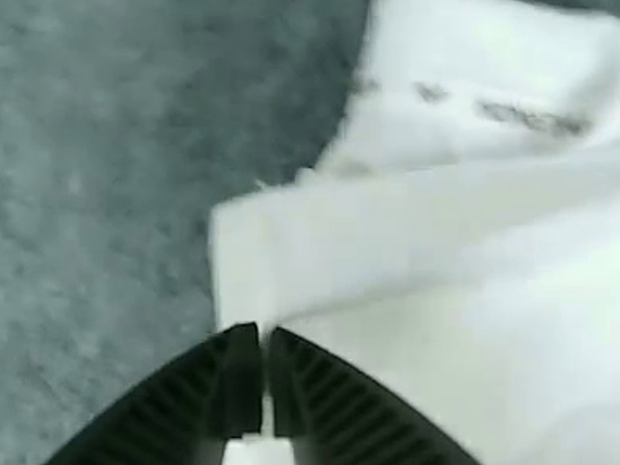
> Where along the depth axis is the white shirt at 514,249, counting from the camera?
0.140 metres from the camera.
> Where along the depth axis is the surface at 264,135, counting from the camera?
0.187 metres from the camera.
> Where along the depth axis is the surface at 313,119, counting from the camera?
0.183 metres from the camera.
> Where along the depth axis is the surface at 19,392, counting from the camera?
0.210 metres from the camera.
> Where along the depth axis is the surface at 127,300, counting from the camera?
0.200 metres from the camera.
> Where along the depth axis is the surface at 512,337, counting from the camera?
0.145 metres from the camera.
